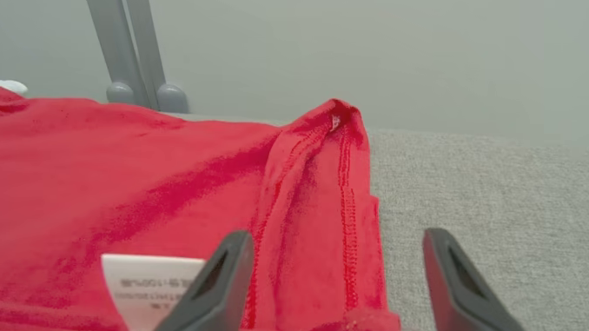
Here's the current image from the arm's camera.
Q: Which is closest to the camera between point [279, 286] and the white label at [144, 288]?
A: The white label at [144, 288] is in front.
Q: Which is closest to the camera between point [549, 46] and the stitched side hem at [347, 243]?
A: The stitched side hem at [347, 243] is in front.
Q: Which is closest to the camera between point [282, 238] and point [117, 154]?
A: Point [282, 238] is in front.
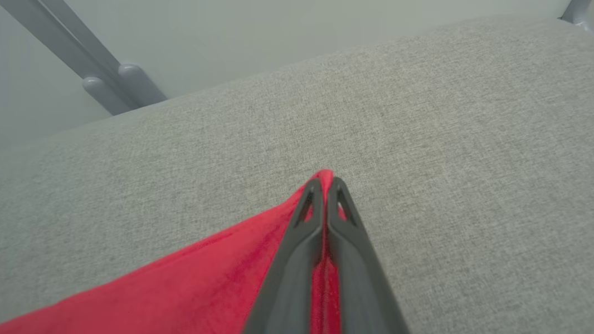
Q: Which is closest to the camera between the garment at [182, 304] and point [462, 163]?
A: The garment at [182, 304] is in front.
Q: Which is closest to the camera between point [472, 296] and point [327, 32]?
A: Point [472, 296] is in front.
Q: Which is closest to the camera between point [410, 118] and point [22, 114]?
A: Point [410, 118] is in front.
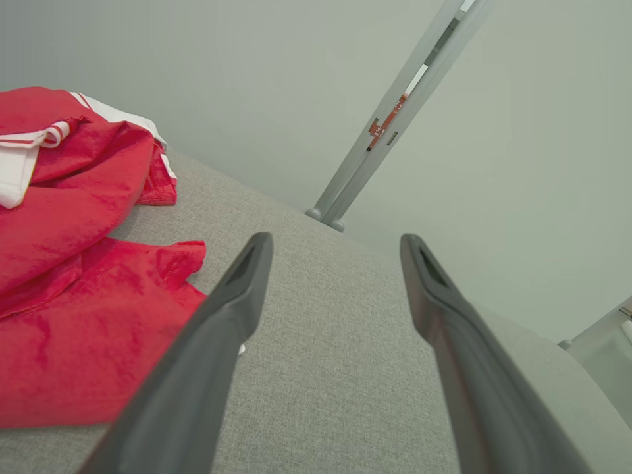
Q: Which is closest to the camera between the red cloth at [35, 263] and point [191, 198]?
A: The red cloth at [35, 263] is in front.
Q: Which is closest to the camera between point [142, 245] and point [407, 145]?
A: Point [142, 245] is in front.
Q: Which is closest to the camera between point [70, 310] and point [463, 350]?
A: Point [463, 350] is in front.
